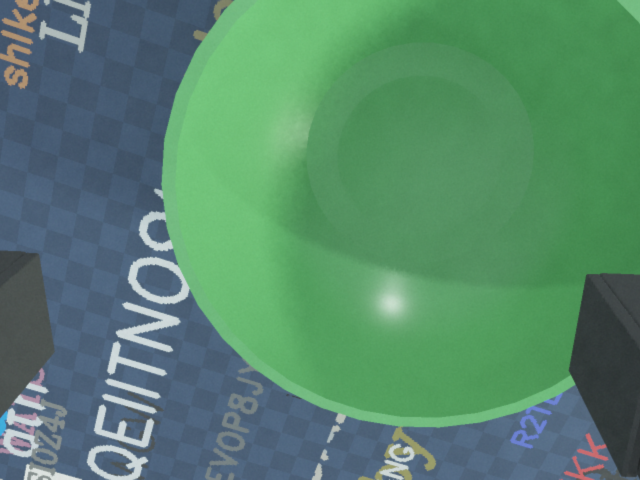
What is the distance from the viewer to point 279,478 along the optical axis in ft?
0.776

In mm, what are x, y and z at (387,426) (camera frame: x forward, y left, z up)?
(224, -23, -63)

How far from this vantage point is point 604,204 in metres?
0.165

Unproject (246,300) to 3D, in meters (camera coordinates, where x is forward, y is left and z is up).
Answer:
(0.171, 0.019, -0.015)

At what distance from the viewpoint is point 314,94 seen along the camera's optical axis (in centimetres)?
17.7

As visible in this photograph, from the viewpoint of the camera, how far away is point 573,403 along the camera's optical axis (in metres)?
0.214

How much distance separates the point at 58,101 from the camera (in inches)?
7.53

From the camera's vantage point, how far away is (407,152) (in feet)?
0.600

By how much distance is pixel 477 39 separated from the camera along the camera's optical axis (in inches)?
6.54

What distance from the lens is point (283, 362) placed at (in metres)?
0.169

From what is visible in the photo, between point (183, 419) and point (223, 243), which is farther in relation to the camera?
point (183, 419)

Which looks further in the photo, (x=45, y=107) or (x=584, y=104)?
(x=45, y=107)

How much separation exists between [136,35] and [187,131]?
5.1 cm

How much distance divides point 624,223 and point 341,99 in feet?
0.261

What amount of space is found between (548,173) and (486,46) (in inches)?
1.51

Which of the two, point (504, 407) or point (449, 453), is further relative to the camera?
point (449, 453)

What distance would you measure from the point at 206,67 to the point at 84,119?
69mm

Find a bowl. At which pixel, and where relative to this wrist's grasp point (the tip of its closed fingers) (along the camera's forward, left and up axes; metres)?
(426, 191), offset (0.081, -0.031, 0.025)
